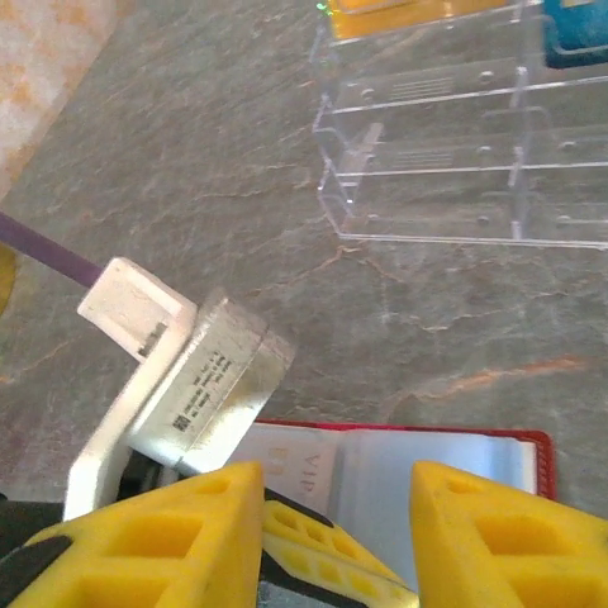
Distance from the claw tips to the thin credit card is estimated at 0.196 meters.
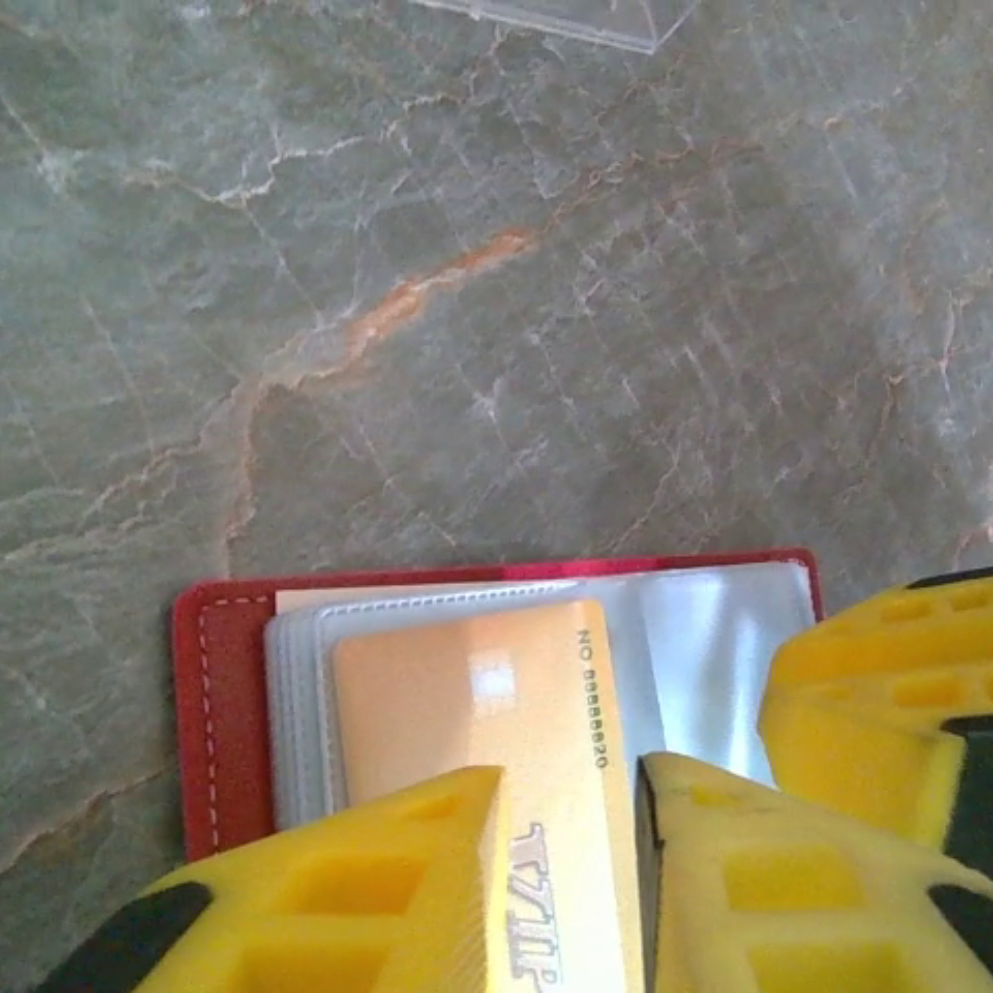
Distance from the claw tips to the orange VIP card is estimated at 0.043 meters.
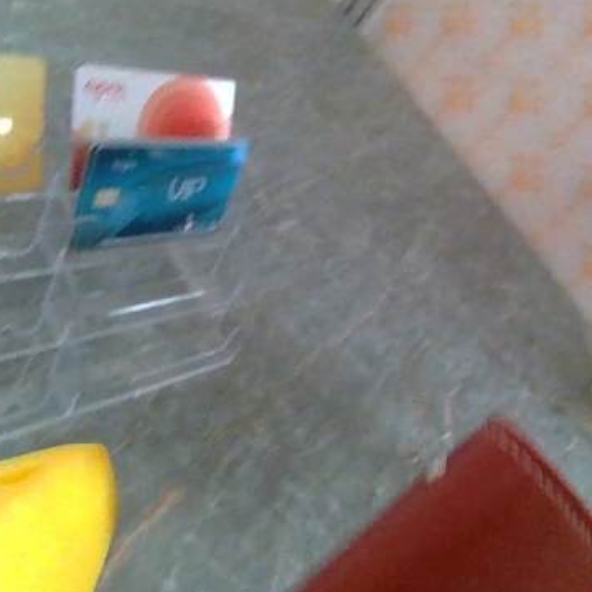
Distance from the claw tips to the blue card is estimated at 0.247 meters.
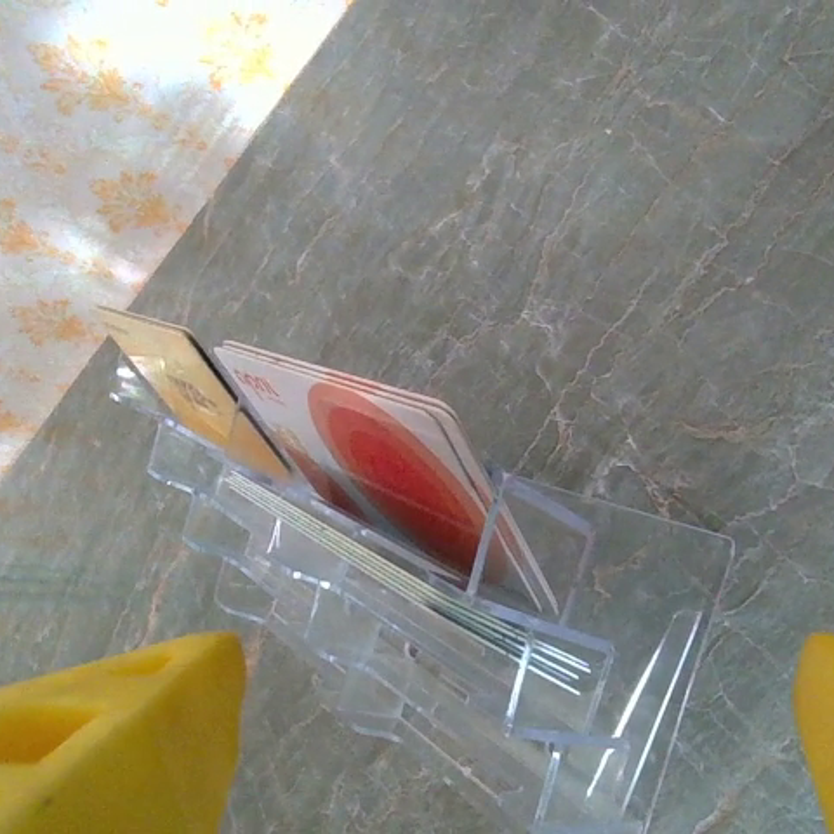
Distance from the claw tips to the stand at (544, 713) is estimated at 0.054 meters.
